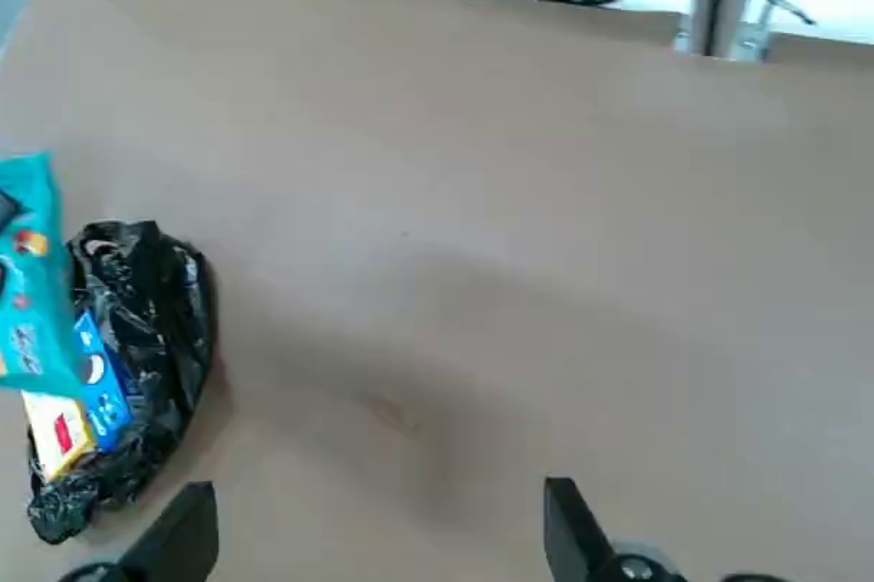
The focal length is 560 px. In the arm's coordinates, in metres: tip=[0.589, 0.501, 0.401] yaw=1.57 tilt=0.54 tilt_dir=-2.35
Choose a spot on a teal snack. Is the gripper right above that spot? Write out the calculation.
Teal snack: at (13, 303)
Spot straight below the gripper: (578, 444)
Gap right in the picture: about -0.294 m
Gap up in the picture: about 0.093 m
Picture right, in the arm's axes = (cos(yaw), sin(yaw)) = (cos(1.57), sin(1.57)) = (0.001, 1.000)
Picture up, in the arm's axes = (-sin(yaw), cos(yaw)) = (-1.000, 0.001)
Move = gap right * picture right + gap up * picture up = -0.294 * (0.001, 1.000) + 0.093 * (-1.000, 0.001) = (-0.093, -0.294) m
Target = tip + move = (0.589, 0.501) + (-0.093, -0.294) = (0.496, 0.207) m
Length of the move = sqrt((-0.093)^2 + (-0.294)^2) = 0.308 m
Lined up (within 0.02 m)? 0.308 >= 0.02, so no
